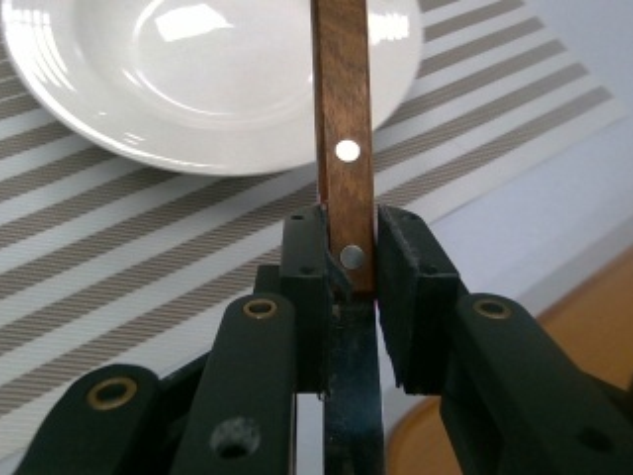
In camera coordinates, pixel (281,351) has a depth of 6cm.
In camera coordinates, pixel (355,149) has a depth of 10cm.
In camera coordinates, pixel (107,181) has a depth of 21cm.
